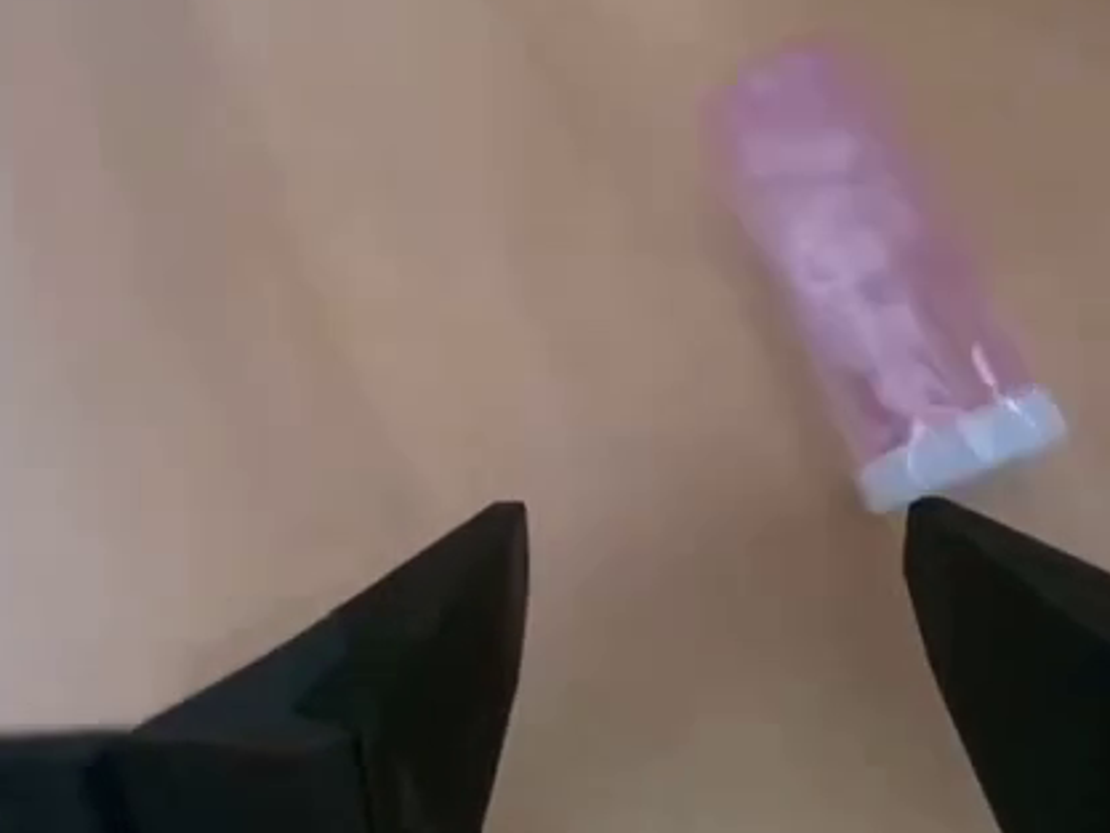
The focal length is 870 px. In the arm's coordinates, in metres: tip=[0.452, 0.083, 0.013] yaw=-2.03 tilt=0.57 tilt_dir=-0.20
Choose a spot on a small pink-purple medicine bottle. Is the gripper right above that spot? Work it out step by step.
Small pink-purple medicine bottle: at (882, 315)
Going straight down, the gripper lands at: (745, 545)
Offset right in the image: about 0.021 m
Offset up in the image: about 0.035 m
Image right, in the arm's axes = (cos(yaw), sin(yaw)) = (cos(-2.03), sin(-2.03)) = (-0.443, -0.896)
Image up, in the arm's axes = (-sin(yaw), cos(yaw)) = (0.896, -0.443)
Move = offset right * image right + offset up * image up = 0.021 * (-0.443, -0.896) + 0.035 * (0.896, -0.443) = (0.022, -0.034) m
Goal = tip + move = (0.452, 0.083) + (0.022, -0.034) = (0.474, 0.049) m
Length of the move = sqrt(0.022^2 + (-0.034)^2) = 0.040 m
Lined up (within 0.02 m)? 0.040 >= 0.02, so no
